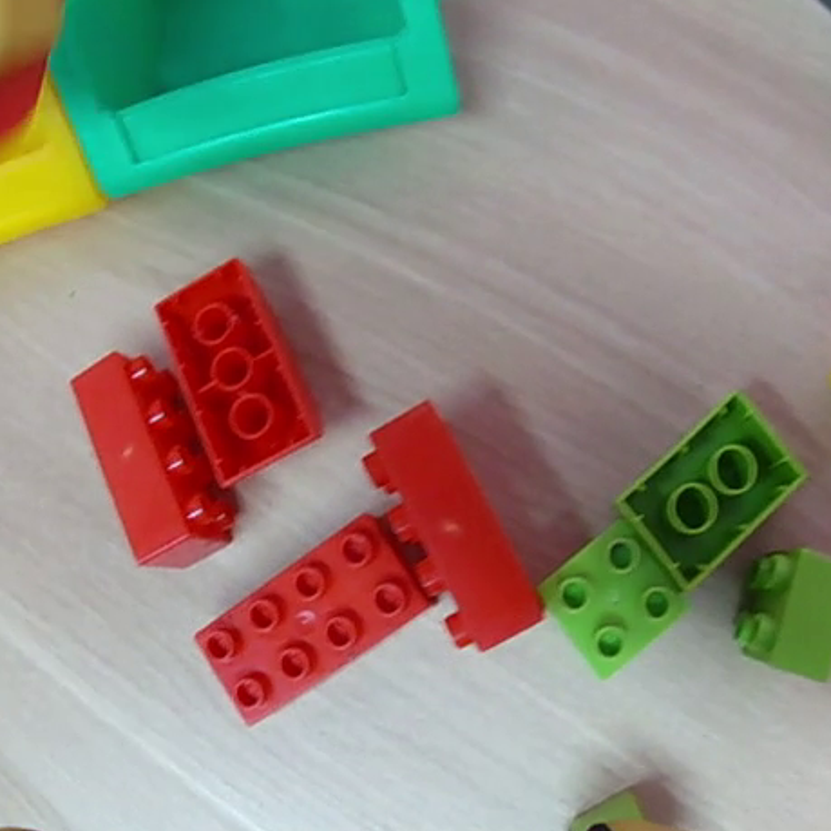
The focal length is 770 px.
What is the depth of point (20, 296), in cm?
27.9
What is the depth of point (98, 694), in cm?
25.0
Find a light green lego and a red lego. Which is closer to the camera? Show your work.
Light green lego: pixel (792, 620), depth ≈ 16.1 cm
Red lego: pixel (446, 516), depth ≈ 19.1 cm
Compare the depths: 16.1 < 19.1
Closer: light green lego
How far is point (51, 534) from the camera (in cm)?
26.2
